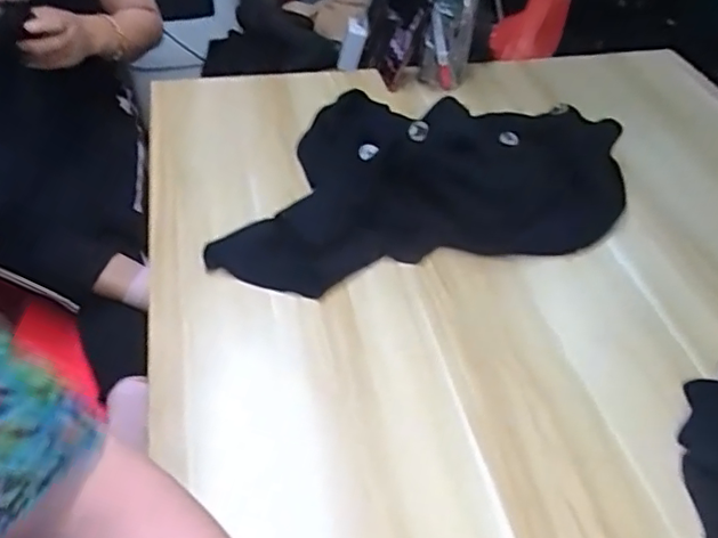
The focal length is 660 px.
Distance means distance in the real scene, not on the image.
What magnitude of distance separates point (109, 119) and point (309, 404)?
2.152ft

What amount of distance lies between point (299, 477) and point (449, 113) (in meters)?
0.542

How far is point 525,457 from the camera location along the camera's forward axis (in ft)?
2.043

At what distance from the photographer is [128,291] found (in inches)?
36.55

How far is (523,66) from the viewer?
1.174 m

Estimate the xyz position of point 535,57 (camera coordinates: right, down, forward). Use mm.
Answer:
(335, -401, 1238)

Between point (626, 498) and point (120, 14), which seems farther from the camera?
point (120, 14)

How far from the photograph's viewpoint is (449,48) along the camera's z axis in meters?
1.074

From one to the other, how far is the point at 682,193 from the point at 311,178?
52.7 centimetres

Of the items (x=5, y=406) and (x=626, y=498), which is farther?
(x=626, y=498)

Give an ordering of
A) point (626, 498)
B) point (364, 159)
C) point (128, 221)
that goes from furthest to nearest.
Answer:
point (128, 221) → point (364, 159) → point (626, 498)

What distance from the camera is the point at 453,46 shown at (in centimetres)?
107.3

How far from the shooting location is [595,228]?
84.3cm

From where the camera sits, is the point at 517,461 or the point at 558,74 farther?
the point at 558,74

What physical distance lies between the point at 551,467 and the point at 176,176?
25.42 inches

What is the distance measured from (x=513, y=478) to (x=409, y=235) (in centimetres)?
32.8

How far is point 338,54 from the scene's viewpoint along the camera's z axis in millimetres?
1278

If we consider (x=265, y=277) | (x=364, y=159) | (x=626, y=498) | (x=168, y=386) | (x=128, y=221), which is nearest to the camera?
(x=626, y=498)

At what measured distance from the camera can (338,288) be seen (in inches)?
29.94

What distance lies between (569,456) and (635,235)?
1.258 feet

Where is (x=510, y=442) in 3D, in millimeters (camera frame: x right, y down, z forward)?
(147, 168, 631)

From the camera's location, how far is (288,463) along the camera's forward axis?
625 mm

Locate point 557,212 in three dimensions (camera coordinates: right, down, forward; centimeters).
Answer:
(25.1, -7.2, 82.7)
